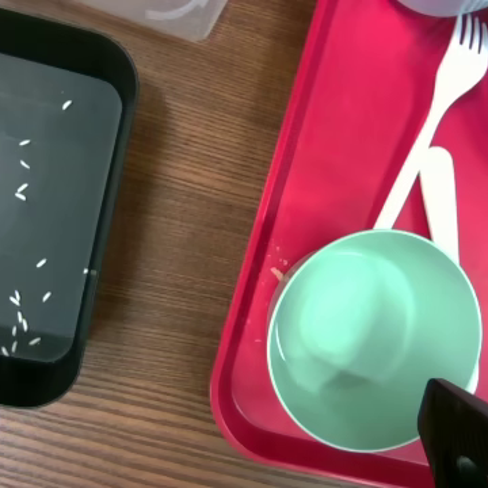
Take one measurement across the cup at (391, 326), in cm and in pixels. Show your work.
Physical span ≈ 12.0 cm
Endpoints: (284, 405), (464, 273)
Apparent span = √((464 - 284)² + (405 - 273)²) = 223 px
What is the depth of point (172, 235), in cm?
26.2
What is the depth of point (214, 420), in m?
0.272
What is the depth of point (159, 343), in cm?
26.4
